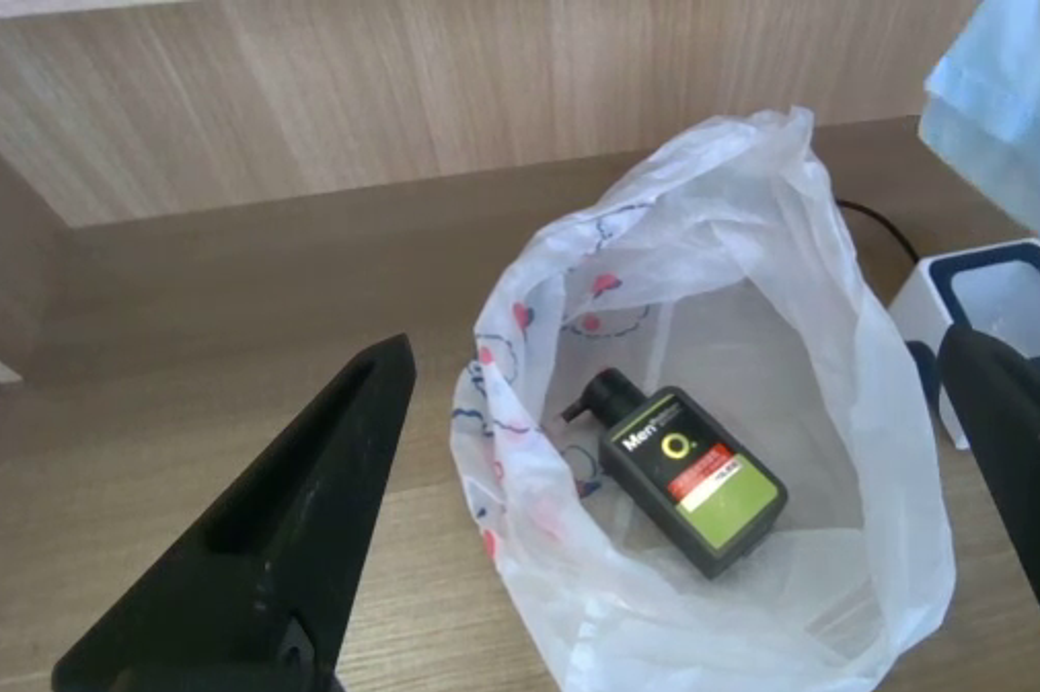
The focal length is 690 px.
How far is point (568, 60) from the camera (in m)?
0.466
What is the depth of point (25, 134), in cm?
43.4
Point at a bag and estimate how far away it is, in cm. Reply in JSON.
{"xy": [689, 286], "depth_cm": 46.6}
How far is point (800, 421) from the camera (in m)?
0.424
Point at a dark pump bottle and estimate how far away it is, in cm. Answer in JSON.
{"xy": [708, 493], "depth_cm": 36.3}
